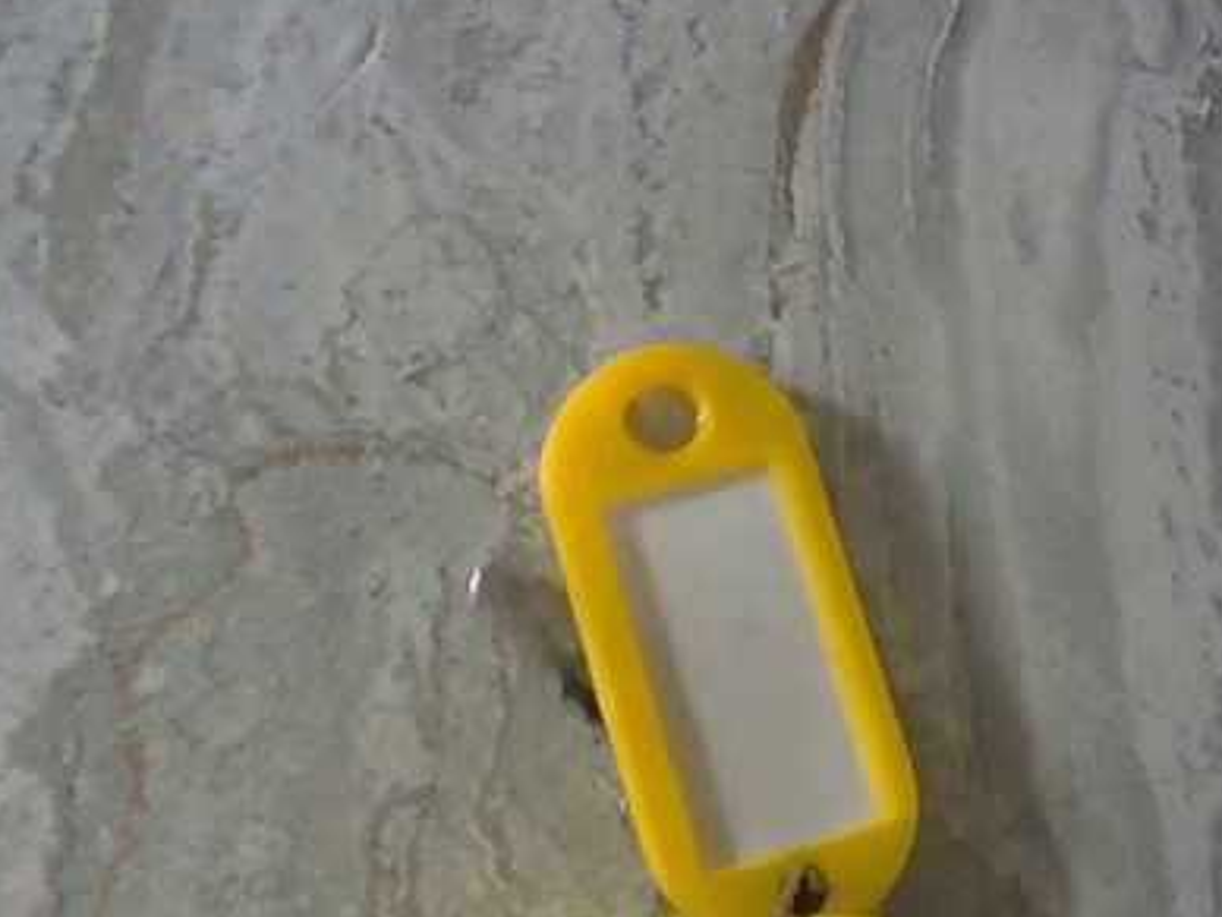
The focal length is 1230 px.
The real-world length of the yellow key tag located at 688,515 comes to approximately 4.3 centimetres.
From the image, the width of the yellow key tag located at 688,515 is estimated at 2.2 centimetres.
